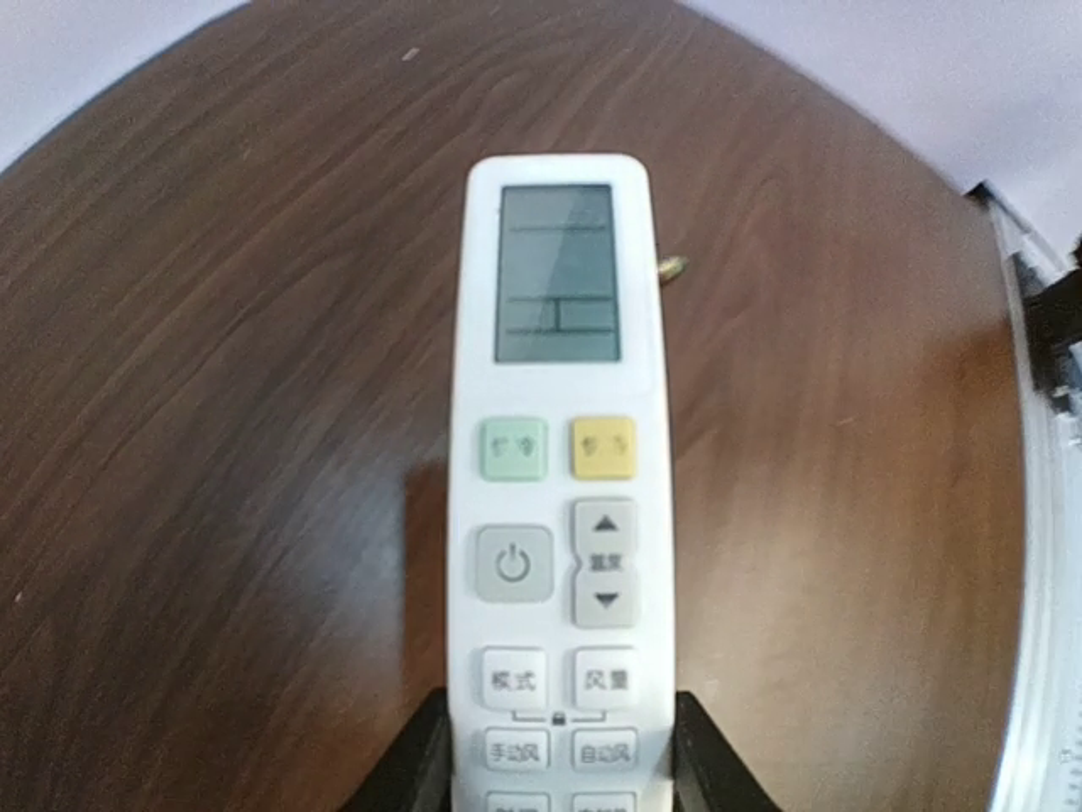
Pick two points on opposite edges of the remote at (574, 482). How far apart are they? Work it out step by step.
Real size ≈ 3.5 cm
Edges: (450, 482), (670, 482)
Apparent size = 670 − 450 = 220 px
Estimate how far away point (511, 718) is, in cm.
7.8
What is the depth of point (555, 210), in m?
0.10
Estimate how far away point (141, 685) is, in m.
0.15
